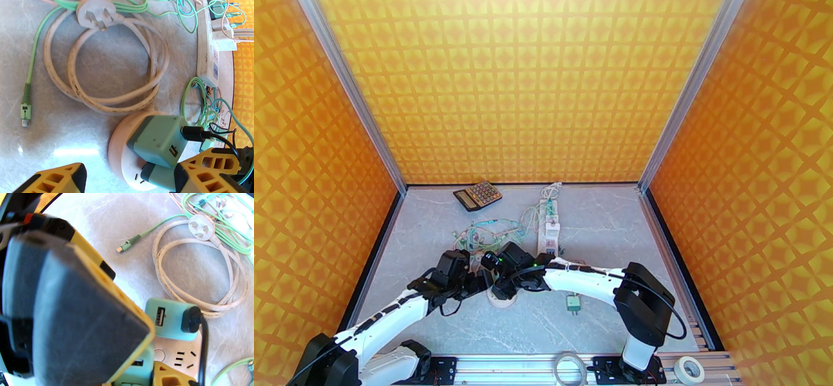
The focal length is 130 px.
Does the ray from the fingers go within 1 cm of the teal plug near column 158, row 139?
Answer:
No
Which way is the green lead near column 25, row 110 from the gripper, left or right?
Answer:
Left
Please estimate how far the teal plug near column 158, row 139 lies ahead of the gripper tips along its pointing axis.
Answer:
Around 1.6 cm
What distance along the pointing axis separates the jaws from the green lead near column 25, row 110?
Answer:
Around 1.9 cm
